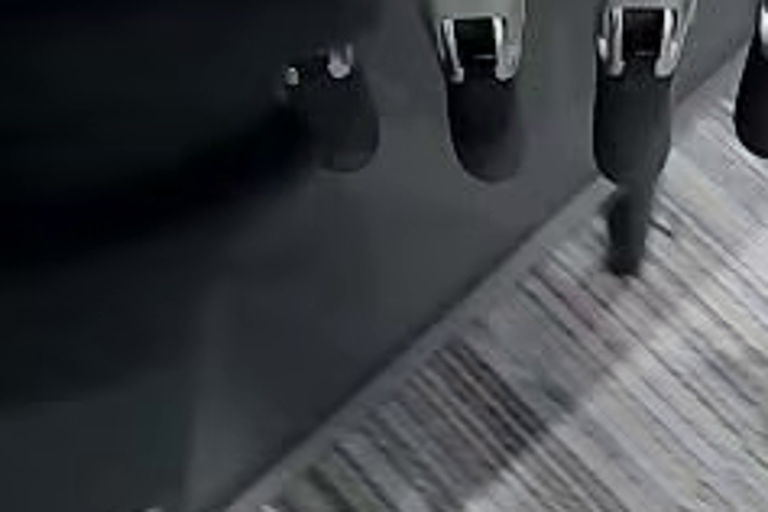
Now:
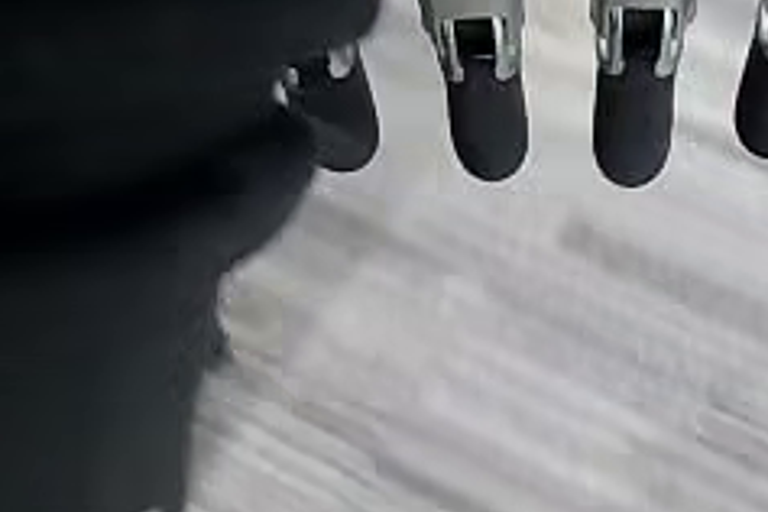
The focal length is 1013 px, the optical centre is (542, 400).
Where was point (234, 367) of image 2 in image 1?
[642, 285]
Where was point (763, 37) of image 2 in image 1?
on the gripper
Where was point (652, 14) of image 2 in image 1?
on the gripper
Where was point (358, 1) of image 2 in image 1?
on the gripper
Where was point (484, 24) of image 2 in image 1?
on the gripper
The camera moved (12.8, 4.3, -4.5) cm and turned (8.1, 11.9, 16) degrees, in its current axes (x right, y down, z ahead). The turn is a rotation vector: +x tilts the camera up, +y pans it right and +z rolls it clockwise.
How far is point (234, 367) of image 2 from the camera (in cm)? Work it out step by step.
In image 1: (642, 285)
Lens distortion: small
With the camera's turn undone = (642, 285) rotated by (-8.1, -11.9, -16) degrees = (418, 434)
Disparity in x = 418 - 234 = 184 px
Pixels from centre = 418 - 542 = -124 px
Depth = (focal length * move right - pixels from centre * move ahead) / disparity = (1013 * 12.8 - (-124) * (-4.5)) / 184 = (12966.4 - 558) / 184 = 12408.4 / 184 = 67.4 cm
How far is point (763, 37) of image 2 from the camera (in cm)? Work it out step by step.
In image 1: it moves with the camera, so can't triangulate
Estimated depth ≈ 15.5 cm
